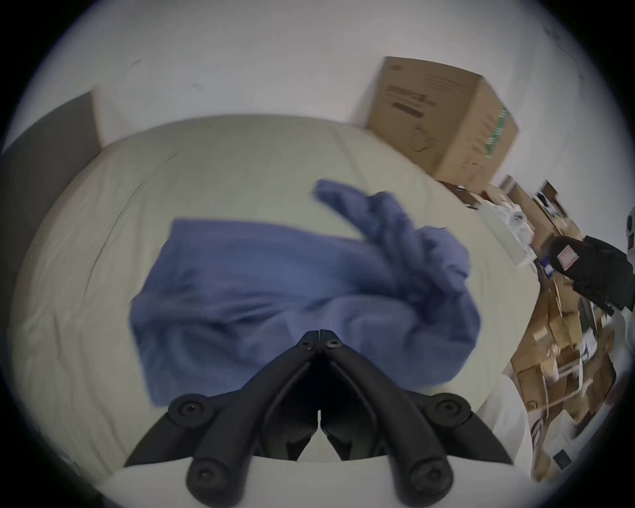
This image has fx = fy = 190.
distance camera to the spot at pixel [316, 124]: 71.6 centimeters.
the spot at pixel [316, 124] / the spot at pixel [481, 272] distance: 83.1 centimeters.
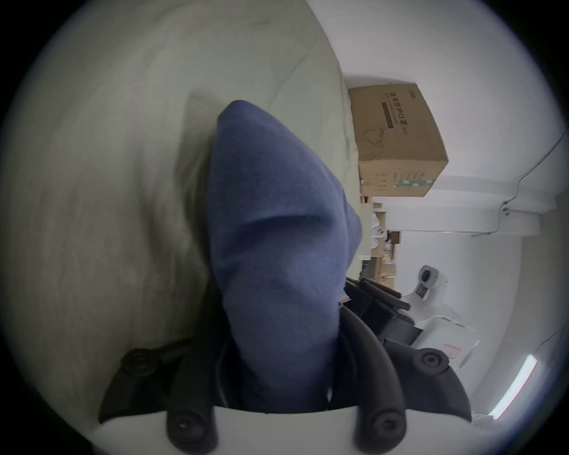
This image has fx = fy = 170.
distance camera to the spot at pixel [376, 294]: 16.2 centimeters.
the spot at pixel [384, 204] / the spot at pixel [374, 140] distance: 241.3 centimeters.
